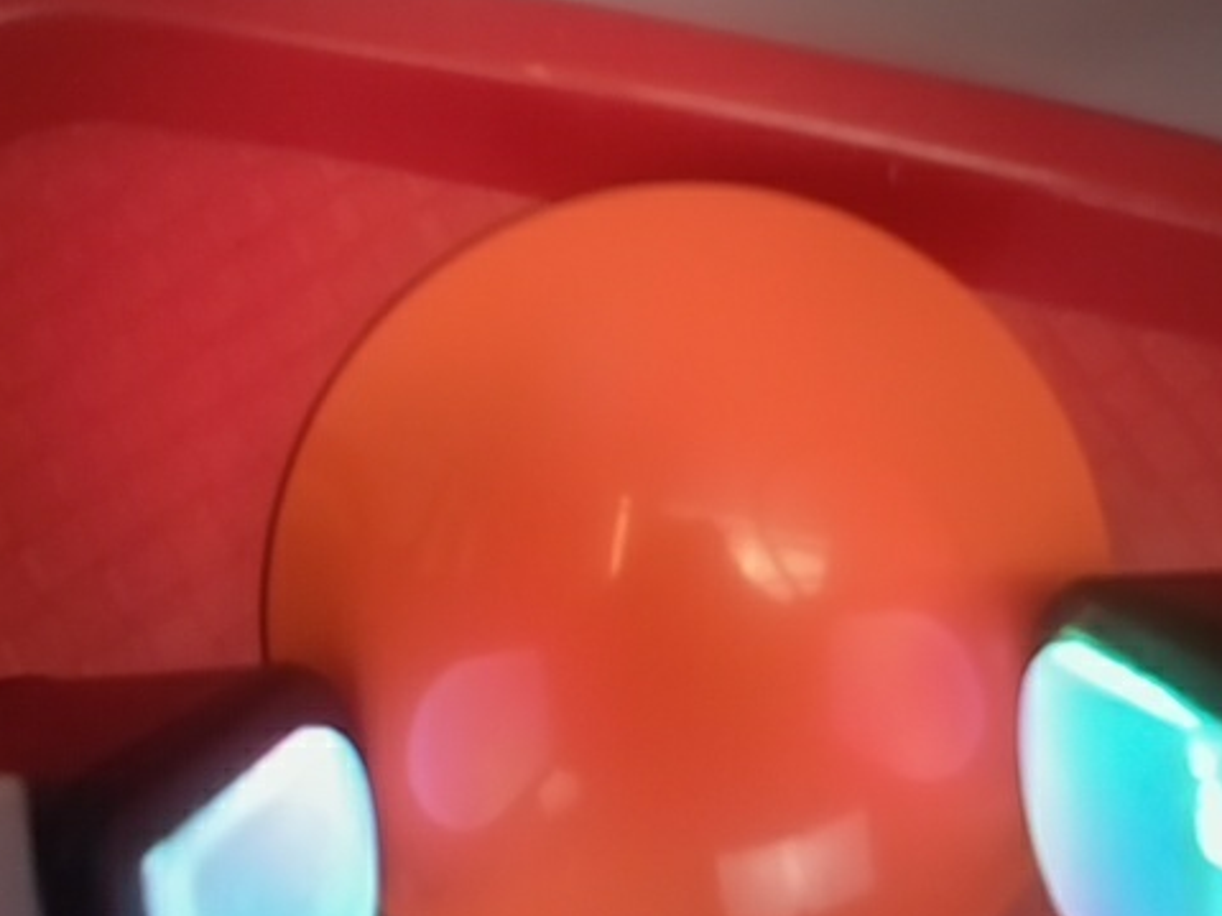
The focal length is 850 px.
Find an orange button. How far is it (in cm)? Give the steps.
Position in the image: (684, 529)
Endpoints: (269, 597), (1039, 597)
Apparent size = 1039 - 269 = 770 px
Actual size: about 6.4 cm
Depth = focal length * actual size / apparent size = 850 * 6.4 / 770 = 7.1 cm
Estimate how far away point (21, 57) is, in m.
0.099
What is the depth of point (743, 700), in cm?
6.7
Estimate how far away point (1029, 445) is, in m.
0.072
